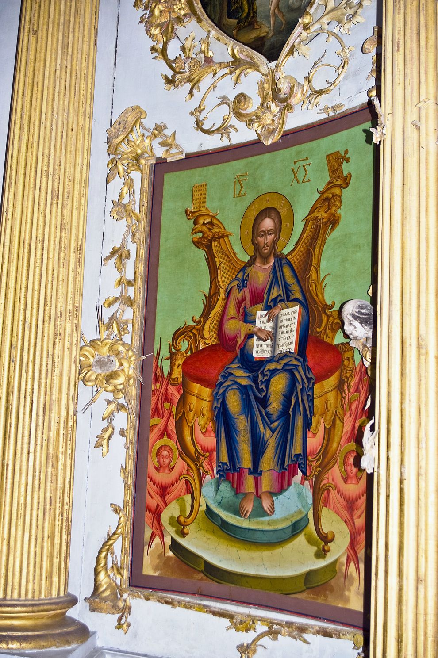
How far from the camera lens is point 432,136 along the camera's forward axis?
316 cm

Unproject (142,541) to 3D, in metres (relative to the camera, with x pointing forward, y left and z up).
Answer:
(4.28, 0.46, -1.28)

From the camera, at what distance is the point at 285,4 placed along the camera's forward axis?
14.4 feet

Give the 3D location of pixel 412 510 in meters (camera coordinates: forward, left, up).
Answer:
(2.93, -0.80, -0.75)

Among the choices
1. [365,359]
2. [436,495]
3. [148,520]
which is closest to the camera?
[436,495]

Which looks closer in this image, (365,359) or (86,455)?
(365,359)

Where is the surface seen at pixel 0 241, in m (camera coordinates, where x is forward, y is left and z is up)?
(4.52, 1.39, 0.56)

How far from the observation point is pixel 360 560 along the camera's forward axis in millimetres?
3500

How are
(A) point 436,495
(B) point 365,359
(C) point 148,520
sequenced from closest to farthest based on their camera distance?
(A) point 436,495 → (B) point 365,359 → (C) point 148,520

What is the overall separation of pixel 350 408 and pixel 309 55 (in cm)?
212

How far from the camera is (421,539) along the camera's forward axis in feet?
9.45

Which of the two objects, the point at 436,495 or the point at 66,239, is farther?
the point at 66,239

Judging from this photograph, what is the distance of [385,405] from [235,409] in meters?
1.22

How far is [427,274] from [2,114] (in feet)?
10.8

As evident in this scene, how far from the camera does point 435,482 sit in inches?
113

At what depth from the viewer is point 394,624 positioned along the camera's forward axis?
2.92 meters

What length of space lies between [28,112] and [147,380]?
1.93 meters

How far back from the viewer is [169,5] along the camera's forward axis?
190 inches

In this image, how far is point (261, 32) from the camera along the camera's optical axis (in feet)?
14.6

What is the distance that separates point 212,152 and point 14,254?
1.41 m

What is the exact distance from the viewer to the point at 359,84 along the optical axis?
3957 millimetres

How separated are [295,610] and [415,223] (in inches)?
80.8

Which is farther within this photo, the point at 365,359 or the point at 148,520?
the point at 148,520
